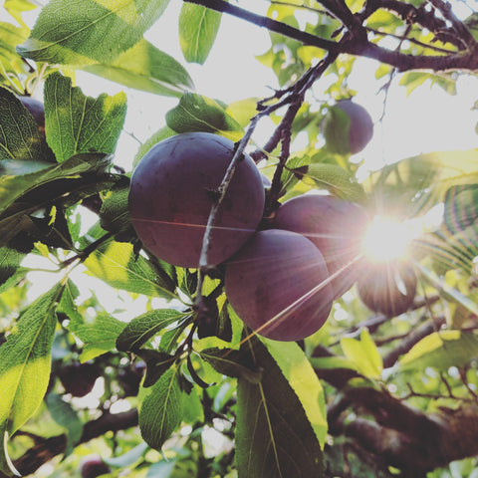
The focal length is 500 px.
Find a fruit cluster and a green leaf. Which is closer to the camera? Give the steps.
Fruit cluster: pixel (240, 242), depth ≈ 18.8 cm
Green leaf: pixel (145, 71), depth ≈ 22.4 cm
Depths: 18.8 < 22.4
Closer to the camera: fruit cluster
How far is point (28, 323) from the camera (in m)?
0.209
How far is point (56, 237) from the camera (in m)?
0.198
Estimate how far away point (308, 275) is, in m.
0.186
